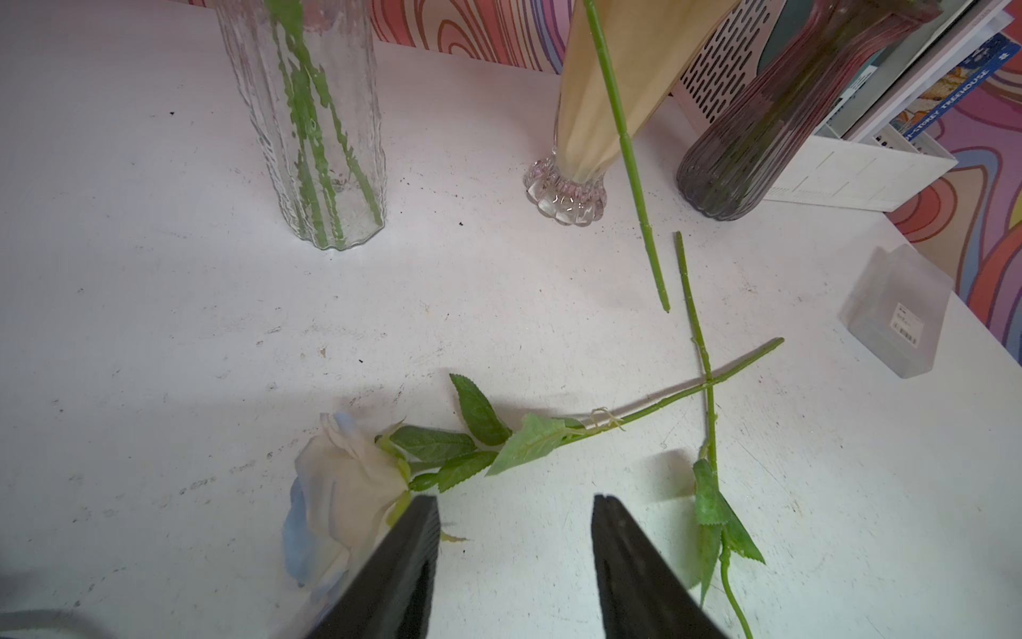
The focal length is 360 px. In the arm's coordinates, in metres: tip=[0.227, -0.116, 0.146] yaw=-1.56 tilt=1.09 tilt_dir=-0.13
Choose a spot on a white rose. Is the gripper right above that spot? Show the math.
White rose: at (349, 482)
Going straight down, the gripper lands at: (453, 548)
Offset right in the picture: about -0.055 m
Offset up in the picture: about 0.020 m
Picture right, in the arm's axes = (cos(yaw), sin(yaw)) = (cos(-1.56), sin(-1.56)) = (0.011, -1.000)
Picture up, in the arm's axes = (-sin(yaw), cos(yaw)) = (1.000, 0.011)
Move = offset right * picture right + offset up * picture up = -0.055 * (0.011, -1.000) + 0.020 * (1.000, 0.011) = (0.019, 0.055) m
Goal = tip + move = (0.227, -0.116) + (0.019, 0.055) = (0.246, -0.061) m
Length of the move = sqrt(0.019^2 + 0.055^2) = 0.058 m
Lined up (within 0.02 m)? 0.058 >= 0.02, so no
